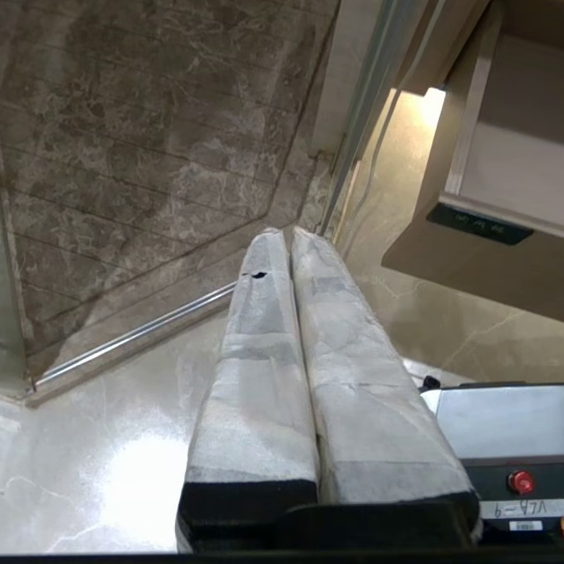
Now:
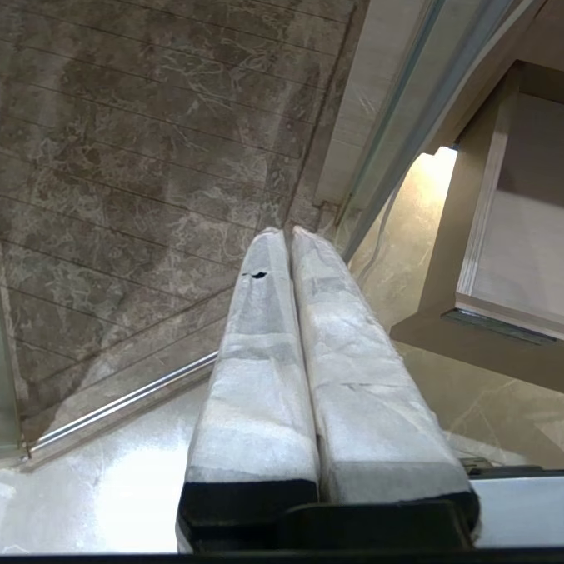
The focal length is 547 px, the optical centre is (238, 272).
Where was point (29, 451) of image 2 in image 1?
[34, 384]
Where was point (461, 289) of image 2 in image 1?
[446, 190]
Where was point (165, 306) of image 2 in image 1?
[166, 250]
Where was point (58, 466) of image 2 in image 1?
[62, 402]
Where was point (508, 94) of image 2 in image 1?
[492, 22]
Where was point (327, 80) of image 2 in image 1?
[323, 39]
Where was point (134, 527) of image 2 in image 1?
[136, 463]
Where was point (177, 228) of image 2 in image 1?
[177, 177]
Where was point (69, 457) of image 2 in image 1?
[72, 393]
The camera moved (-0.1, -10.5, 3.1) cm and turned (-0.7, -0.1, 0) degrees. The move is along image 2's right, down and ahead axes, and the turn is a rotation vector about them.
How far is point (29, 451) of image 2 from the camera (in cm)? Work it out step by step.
Same point in image 1: (34, 384)
Lens distortion: small
Without the rotation = (34, 384) rotated by (0.7, 0.1, 0) degrees = (36, 377)
Parallax in y = 377 − 451 = -74 px
Pixels from centre = 377 − 272 = 105 px
Depth = (focal length × move down − pixels from centre × move ahead) ÷ parallax = (547 × (-10.5) − 105 × 3.1) ÷ (-74) = (-5743.5 − 325.5) ÷ (-74) = -6069 ÷ (-74) = 82.0 cm
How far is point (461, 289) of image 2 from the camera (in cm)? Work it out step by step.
Same point in image 1: (446, 190)
Lens distortion: small
Without the rotation = (446, 190) rotated by (0.7, 0.1, 0) degrees = (447, 183)
Parallax in y = 183 − 289 = -106 px
Pixels from centre = 183 − 272 = -89 px
Depth = (focal length × move down − pixels from centre × move ahead) ÷ parallax = (547 × (-10.5) − (-89) × 3.1) ÷ (-106) = (-5743.5 − (-275.9)) ÷ (-106) = -5467.6 ÷ (-106) = 51.6 cm
